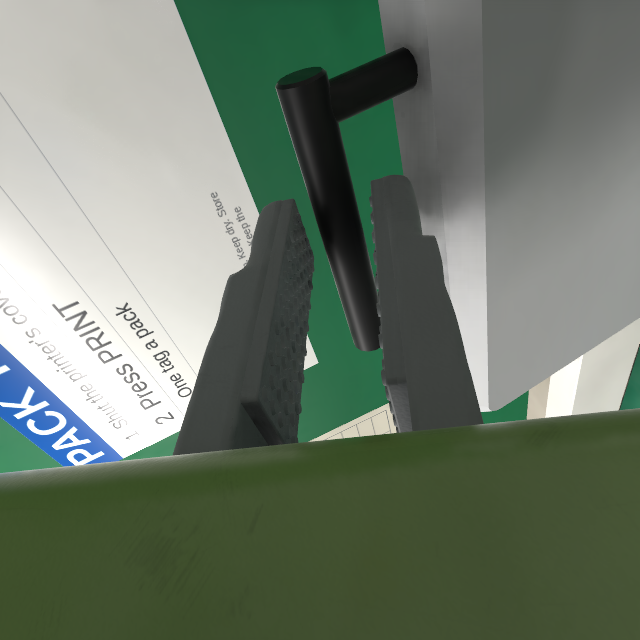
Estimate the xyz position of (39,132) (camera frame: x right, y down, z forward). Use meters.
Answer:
(-0.136, -0.091, 0.213)

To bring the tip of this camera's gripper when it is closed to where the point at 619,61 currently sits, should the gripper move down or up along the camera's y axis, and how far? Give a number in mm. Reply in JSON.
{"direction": "up", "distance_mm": 28}

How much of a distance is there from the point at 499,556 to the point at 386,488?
0.038 feet

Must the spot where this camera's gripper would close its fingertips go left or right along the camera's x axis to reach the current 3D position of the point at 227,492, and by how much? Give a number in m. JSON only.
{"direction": "left", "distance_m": 0.017}

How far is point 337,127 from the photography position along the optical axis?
0.104 metres

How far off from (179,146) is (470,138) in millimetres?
180

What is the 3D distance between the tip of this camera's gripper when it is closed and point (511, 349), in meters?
0.087

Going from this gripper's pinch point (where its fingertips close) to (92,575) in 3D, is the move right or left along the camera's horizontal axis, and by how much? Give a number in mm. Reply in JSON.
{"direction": "left", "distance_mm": 31}

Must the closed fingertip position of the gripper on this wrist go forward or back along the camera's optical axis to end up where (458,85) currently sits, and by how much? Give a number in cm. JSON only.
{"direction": "back", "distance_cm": 3.9}

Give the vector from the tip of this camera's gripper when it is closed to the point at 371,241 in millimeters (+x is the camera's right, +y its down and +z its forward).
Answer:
(31, -18, 181)

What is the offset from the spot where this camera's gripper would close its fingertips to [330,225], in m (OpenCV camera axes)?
(-0.004, 0.014, -0.024)

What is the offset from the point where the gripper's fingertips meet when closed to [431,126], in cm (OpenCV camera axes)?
(2.2, -1.0, -2.9)

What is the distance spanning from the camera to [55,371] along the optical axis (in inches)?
11.31

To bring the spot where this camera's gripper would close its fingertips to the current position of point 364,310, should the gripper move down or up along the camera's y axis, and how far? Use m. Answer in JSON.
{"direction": "down", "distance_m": 0.036}

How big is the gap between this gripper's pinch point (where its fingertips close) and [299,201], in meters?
0.149

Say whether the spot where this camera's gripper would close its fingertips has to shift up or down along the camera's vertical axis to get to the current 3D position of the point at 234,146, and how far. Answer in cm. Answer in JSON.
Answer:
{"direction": "up", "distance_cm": 5.9}

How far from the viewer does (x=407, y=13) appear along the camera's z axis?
9.9 cm

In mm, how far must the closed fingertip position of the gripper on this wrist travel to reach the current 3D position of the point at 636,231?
112

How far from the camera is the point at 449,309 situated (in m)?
0.077

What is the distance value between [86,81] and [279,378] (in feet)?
0.665
